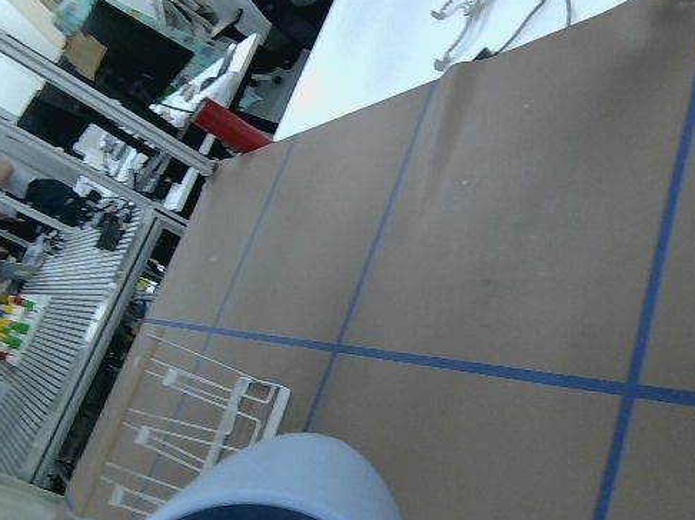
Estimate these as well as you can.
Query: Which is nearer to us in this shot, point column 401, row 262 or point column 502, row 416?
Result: Point column 502, row 416
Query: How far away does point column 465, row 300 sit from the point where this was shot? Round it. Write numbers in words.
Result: Twenty-five inches
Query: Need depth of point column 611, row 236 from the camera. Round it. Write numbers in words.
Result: Twenty-one inches
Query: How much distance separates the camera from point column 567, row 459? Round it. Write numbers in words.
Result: Nineteen inches
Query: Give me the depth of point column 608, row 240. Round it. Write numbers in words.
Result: Twenty-one inches
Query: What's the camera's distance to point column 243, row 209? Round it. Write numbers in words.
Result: Forty-seven inches
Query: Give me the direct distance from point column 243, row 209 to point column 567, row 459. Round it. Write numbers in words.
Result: Thirty-three inches
